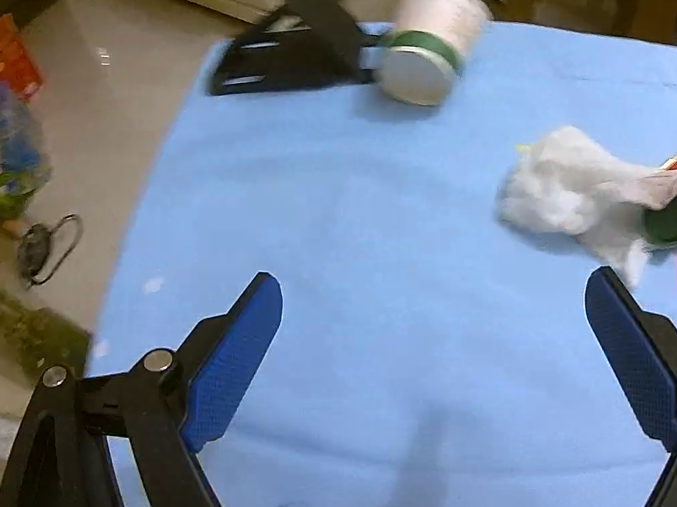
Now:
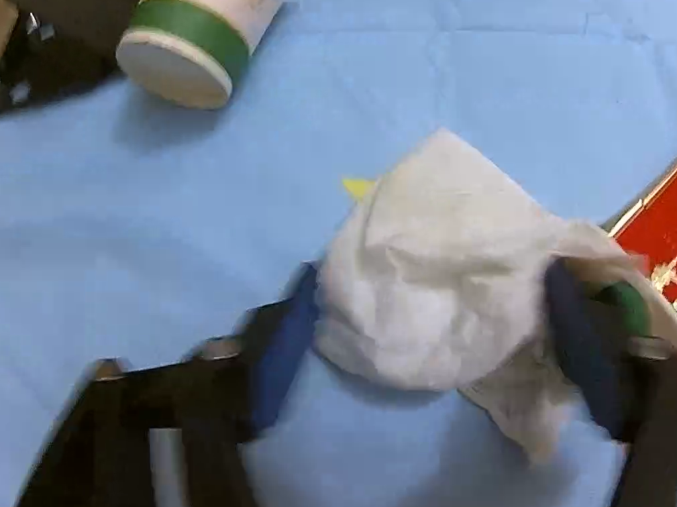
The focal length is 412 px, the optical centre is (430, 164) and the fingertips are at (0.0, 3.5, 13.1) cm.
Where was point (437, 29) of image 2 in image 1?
[554, 76]
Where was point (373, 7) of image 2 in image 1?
[518, 62]
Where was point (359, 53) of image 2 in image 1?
[515, 86]
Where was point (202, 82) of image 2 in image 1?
[434, 85]
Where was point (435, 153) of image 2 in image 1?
[564, 132]
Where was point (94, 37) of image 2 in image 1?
[339, 51]
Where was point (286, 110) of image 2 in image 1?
[475, 110]
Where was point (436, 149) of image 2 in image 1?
[564, 130]
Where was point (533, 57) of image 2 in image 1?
[610, 94]
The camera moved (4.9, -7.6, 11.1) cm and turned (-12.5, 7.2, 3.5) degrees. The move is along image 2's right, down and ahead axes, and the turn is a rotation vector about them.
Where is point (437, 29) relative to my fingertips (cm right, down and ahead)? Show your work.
Match in image 1: (554, 76)
Lens distortion: too large to triangulate
Depth ~ 17.6 cm
Right of the camera ~ 0.3 cm
Down from the camera ~ -6.0 cm
Offset = (right, down, depth) - fingertips = (0.3, -6.0, 17.6) - (0.0, 3.5, 13.1) = (0.3, -9.5, 4.5) cm
Between the fingers? no
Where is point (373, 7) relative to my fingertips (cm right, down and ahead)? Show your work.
Match in image 1: (518, 62)
Lens distortion: too large to triangulate
Depth ~ 18.1 cm
Right of the camera ~ -2.7 cm
Down from the camera ~ -7.3 cm
Offset = (right, down, depth) - fingertips = (-2.7, -7.3, 18.1) - (0.0, 3.5, 13.1) = (-2.7, -10.8, 5.0) cm
Between the fingers? no
